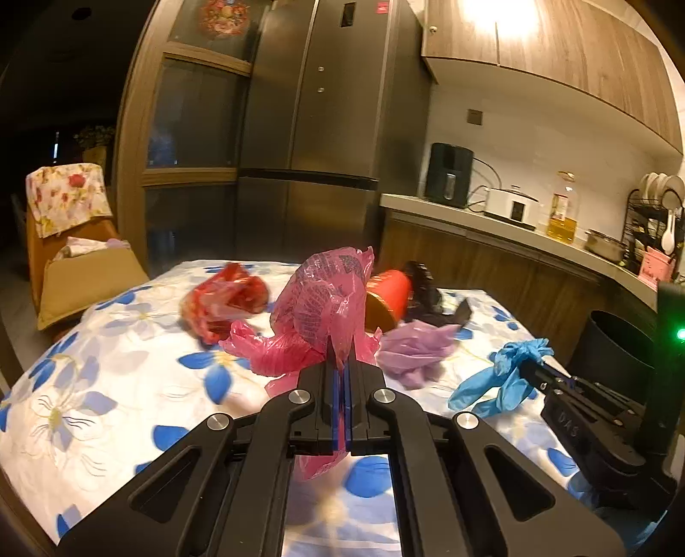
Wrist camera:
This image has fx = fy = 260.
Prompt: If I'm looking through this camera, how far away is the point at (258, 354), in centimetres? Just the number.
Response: 12.6

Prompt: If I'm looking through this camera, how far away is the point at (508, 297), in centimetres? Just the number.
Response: 84.1

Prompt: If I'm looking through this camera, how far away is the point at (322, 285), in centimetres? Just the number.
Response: 12.5

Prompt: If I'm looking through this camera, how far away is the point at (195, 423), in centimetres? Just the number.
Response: 15.9

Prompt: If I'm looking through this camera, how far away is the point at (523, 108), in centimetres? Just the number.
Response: 97.2

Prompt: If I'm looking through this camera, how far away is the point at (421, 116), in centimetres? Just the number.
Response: 115.6

